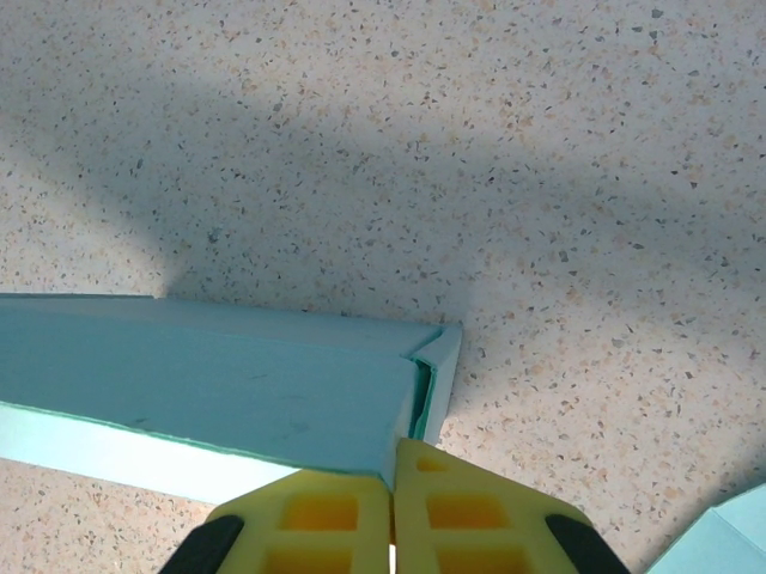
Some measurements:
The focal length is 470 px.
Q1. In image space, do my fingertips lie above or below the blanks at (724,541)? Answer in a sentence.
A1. The fingertips appear above the blanks at (724,541) in the picture.

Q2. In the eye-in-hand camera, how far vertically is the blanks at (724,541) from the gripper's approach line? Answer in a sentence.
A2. The gripper's vertical error to the blanks at (724,541), expressed in its own frame, is 3 inches down.

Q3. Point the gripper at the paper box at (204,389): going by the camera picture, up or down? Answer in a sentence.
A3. As shown by the wrist cam, the gripper reaches the paper box at (204,389) in aim by moving up.

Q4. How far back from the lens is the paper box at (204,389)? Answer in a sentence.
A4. Seen from the camera, the paper box at (204,389) lies at a depth of 4 inches.

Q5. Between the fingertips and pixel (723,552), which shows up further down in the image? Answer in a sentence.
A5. In the image, pixel (723,552) appears further down.

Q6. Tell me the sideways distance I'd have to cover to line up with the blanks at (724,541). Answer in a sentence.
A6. The horizontal offset in the image from the tool tip to the blanks at (724,541) is 5 inches right.

